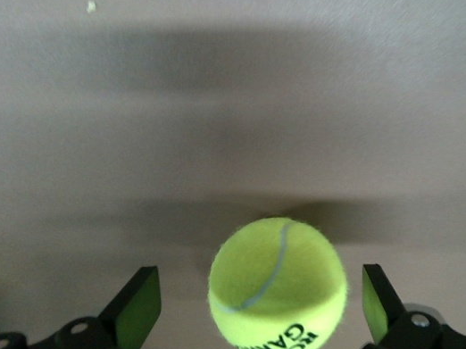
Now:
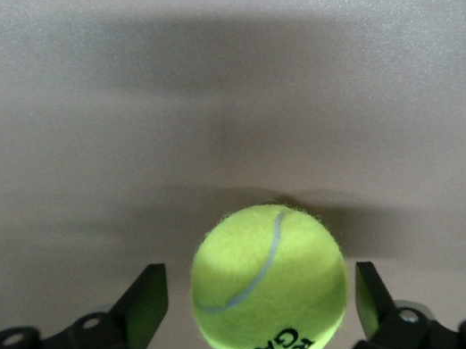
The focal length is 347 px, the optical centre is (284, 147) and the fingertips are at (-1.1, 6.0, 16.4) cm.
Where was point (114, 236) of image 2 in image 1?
[123, 236]
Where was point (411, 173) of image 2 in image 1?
[407, 167]
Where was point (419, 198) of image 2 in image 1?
[414, 189]
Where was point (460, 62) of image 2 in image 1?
[456, 63]
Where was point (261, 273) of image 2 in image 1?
[271, 277]
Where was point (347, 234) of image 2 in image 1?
[345, 224]
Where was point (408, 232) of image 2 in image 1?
[404, 221]
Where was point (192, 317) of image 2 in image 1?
[211, 317]
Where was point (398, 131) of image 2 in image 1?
[395, 129]
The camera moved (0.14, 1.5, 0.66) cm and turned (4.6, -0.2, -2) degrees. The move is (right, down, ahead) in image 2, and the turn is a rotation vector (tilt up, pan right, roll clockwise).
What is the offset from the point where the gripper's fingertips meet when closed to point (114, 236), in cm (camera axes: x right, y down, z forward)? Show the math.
Match in image 1: (123, 236)
Lens distortion: small
Without the rotation = (123, 236) rotated by (-4.6, 0.2, 2) degrees = (117, 260)
Disparity in y = 260 − 236 = 24 px
Pixels from centre = 260 − 147 = 113 px
Depth = (focal length × move down − pixels from centre × move ahead) / disparity = (347 × 1.5 − 113 × 0.66) / 24 = (520.5 − 74.58) / 24 = 445.92 / 24 = 18.6 cm
Right of the camera = (x − centre x) × depth / focal length = (114 − 284) × 18.6 / 347 = -9.1 cm
Down from the camera = (y − centre y) × depth / focal length = (236 − 147) × 18.6 / 347 = 4.8 cm
Offset = (right, down, depth) − fingertips = (-9.1, 4.8, 18.6) − (-1.1, 6.0, 16.4) = (-8.0, -1.2, 2.2) cm
Would the fingertips close on that exact spot? no
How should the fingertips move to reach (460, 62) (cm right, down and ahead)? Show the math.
Match in image 1: (456, 63)
Lens distortion: small
Without the rotation = (456, 63) rotated by (-4.6, 0.2, 2) degrees = (457, 98)
Disparity in y = 98 − 62 = 36 px
Pixels from centre = 98 − 147 = -49 px
Depth = (focal length × move down − pixels from centre × move ahead) / disparity = (347 × 1.5 − (-49) × 0.66) / 36 = (520.5 − (-32.34)) / 36 = 552.84 / 36 = 15.4 cm
Right of the camera = (x − centre x) × depth / focal length = (460 − 284) × 15.4 / 347 = 7.8 cm
Down from the camera = (y − centre y) × depth / focal length = (62 − 147) × 15.4 / 347 = -3.8 cm
Offset = (right, down, depth) − fingertips = (7.8, -3.8, 15.4) − (-1.1, 6.0, 16.4) = (8.9, -9.8, -1.0) cm
Would the fingertips close on that exact spot? no
